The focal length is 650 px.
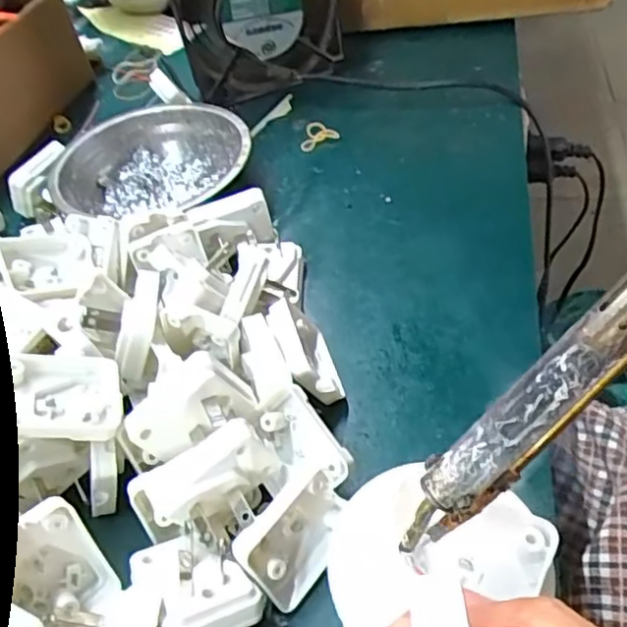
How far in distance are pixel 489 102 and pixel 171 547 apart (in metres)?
0.367

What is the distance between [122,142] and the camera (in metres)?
0.457

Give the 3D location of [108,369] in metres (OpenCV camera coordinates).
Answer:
(-0.090, 0.024, 0.284)

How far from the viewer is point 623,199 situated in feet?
4.859

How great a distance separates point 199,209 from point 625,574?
0.903 feet

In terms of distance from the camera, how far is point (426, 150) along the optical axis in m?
0.446

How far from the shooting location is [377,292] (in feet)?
1.191

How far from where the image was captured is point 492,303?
34.3 cm

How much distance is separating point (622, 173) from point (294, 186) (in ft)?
4.336

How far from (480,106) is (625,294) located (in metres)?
0.355

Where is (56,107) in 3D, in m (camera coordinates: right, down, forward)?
(-0.218, -0.175, 0.553)

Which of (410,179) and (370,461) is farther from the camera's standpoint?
(410,179)

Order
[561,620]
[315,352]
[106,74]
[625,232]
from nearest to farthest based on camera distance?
[561,620] → [315,352] → [106,74] → [625,232]

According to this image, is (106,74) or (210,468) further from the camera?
(106,74)

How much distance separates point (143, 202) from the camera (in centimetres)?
42.1

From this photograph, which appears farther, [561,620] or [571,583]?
[571,583]

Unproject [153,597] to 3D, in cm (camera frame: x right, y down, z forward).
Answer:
(-5.7, 10.1, 23.3)

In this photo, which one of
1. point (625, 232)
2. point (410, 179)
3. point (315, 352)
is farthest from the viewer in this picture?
point (625, 232)

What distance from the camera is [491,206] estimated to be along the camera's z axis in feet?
1.288

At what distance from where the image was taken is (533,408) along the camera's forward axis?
0.155 meters

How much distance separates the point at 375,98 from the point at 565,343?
36.6 cm

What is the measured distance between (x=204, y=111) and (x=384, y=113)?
5.20 inches

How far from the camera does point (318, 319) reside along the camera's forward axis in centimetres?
35.4
